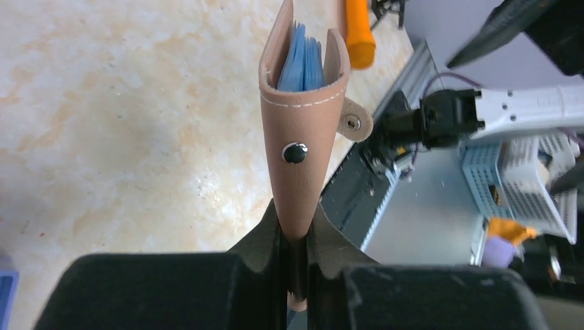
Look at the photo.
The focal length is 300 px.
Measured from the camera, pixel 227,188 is 32.5cm away.
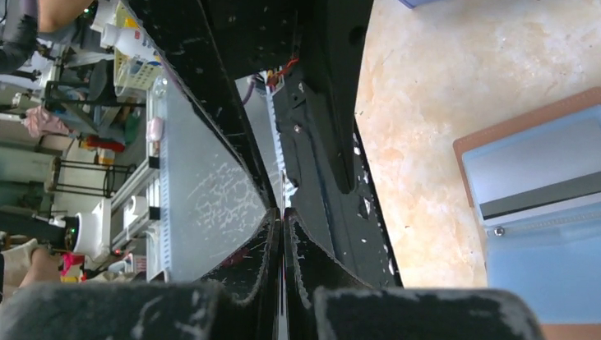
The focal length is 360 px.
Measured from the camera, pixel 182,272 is 63.9cm away.
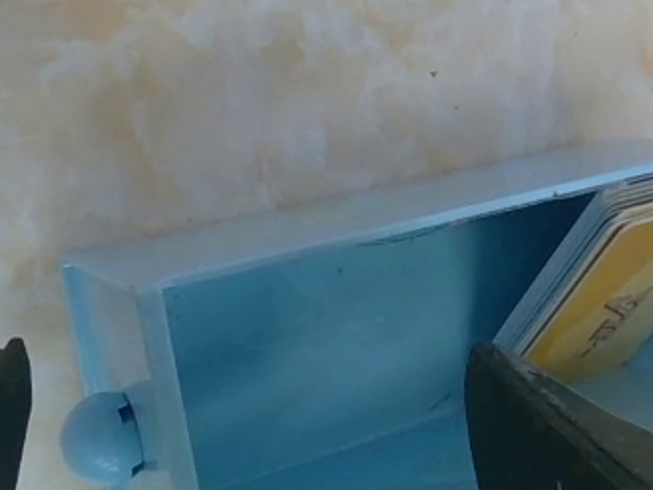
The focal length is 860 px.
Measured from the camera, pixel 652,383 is 25.2cm away.
